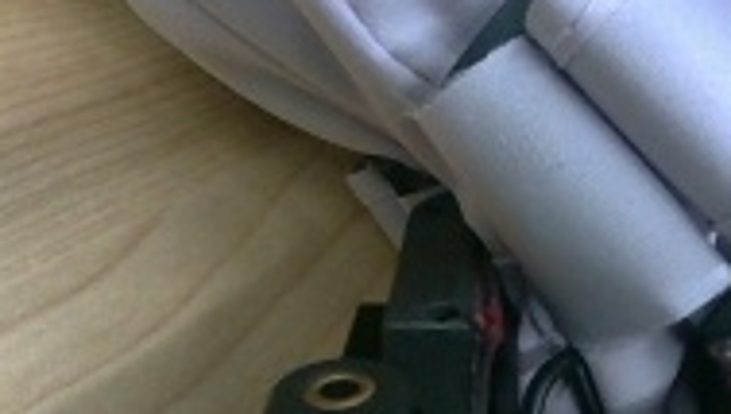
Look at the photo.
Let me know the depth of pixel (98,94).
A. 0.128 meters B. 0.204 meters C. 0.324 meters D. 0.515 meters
A

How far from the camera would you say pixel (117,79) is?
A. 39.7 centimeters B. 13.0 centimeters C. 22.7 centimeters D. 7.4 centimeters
B

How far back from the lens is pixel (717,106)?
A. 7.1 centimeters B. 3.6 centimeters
A

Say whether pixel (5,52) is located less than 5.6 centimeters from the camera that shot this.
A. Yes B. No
B

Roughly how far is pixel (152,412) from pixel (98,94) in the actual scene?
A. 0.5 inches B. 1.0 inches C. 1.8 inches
C

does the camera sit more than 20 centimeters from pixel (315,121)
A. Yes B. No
B

